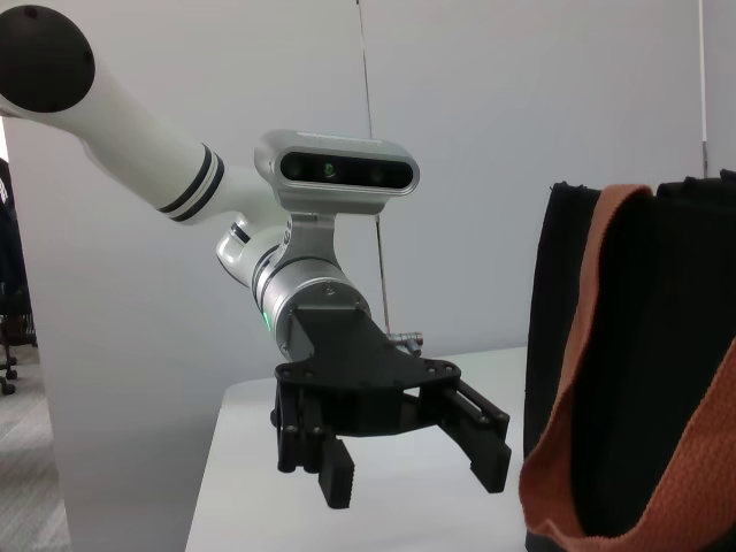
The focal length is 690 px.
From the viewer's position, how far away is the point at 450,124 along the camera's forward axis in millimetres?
804

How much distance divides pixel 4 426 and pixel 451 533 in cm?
292.6

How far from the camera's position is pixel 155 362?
801mm

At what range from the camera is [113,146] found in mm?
449

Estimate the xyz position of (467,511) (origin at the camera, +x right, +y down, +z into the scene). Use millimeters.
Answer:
(61, 157, 470)

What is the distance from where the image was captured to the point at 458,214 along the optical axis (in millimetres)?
818

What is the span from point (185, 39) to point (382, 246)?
312 mm

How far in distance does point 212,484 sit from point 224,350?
28.9 centimetres

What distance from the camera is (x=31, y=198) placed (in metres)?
0.761

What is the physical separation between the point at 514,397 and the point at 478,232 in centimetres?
23.4

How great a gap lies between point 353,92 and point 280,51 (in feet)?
0.301

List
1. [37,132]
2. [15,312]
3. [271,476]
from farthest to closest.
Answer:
[15,312] → [37,132] → [271,476]

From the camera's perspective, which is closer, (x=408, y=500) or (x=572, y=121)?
(x=408, y=500)

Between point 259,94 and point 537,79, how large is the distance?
0.318 meters

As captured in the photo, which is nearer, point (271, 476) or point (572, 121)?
point (271, 476)

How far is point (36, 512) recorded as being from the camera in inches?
81.09

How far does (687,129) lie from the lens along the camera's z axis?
2.730 ft

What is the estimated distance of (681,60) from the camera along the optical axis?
822mm

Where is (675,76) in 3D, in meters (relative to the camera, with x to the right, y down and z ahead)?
(0.351, -0.236, 0.823)

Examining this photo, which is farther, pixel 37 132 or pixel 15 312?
pixel 15 312

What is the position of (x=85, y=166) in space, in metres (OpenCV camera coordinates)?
(-0.315, -0.122, 0.764)

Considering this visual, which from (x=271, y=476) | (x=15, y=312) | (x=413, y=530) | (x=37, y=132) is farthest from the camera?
(x=15, y=312)

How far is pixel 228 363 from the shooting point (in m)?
0.811
